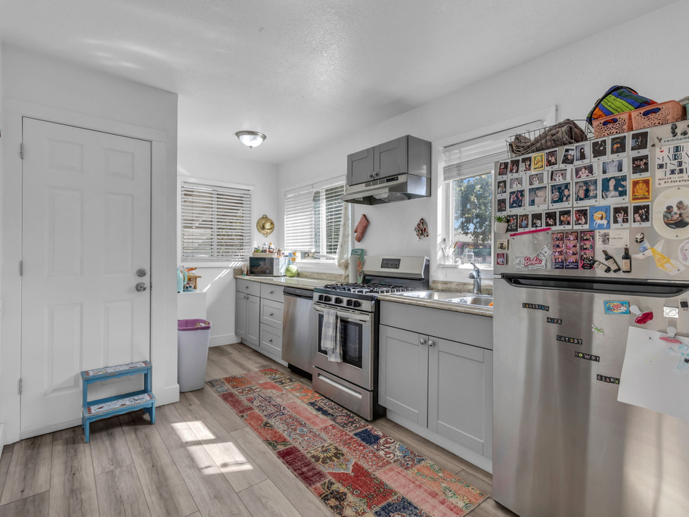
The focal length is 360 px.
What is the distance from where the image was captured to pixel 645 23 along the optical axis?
1.98 meters

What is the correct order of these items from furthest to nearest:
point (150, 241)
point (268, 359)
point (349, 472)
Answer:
point (268, 359), point (150, 241), point (349, 472)

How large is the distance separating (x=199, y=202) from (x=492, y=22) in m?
3.95

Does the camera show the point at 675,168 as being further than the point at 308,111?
No

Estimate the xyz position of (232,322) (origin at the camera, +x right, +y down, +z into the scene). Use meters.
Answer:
(-1.54, 0.88, 5.06)

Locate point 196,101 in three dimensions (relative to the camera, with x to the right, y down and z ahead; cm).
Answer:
(-133, -141, 331)

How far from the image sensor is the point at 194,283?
14.6 ft

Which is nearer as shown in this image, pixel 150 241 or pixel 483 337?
pixel 483 337

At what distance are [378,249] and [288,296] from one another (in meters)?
1.05

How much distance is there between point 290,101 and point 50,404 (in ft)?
9.76

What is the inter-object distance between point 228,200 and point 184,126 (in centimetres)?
132

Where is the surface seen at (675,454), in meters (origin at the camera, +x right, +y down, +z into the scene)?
(1.16, 0.69, 1.25)

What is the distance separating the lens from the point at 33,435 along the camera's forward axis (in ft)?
8.42

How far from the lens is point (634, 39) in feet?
6.63

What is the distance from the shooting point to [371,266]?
3.66 metres

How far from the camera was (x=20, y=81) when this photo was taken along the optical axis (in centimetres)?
253

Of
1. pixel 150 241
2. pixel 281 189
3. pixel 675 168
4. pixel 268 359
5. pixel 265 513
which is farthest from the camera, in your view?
pixel 281 189

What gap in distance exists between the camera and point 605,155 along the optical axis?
56.7 inches

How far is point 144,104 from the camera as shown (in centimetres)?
300

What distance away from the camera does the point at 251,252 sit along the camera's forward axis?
527 cm

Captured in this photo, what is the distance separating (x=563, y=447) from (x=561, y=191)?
1.10 metres

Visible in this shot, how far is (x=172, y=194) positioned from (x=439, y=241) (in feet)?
7.52

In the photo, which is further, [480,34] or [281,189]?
[281,189]
